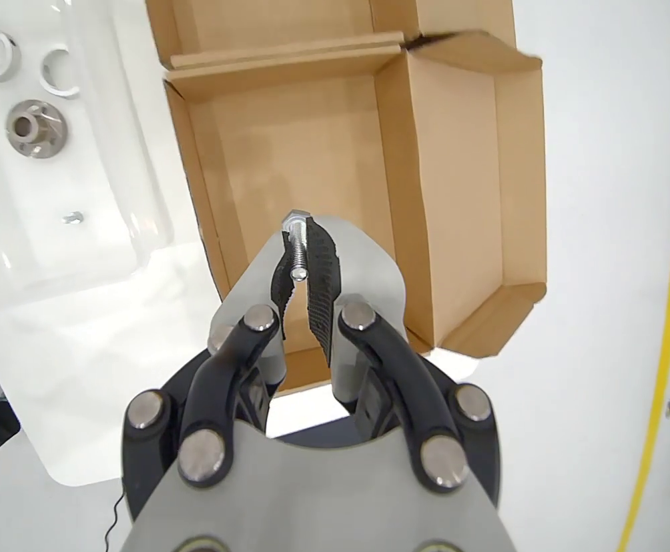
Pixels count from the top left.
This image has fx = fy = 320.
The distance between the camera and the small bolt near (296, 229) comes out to thirteen centimetres.
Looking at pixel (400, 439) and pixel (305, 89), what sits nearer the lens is pixel (400, 439).
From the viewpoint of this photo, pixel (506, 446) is one hundred sixty centimetres away.
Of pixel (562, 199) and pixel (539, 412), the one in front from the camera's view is pixel (562, 199).
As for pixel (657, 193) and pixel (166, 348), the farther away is pixel (657, 193).
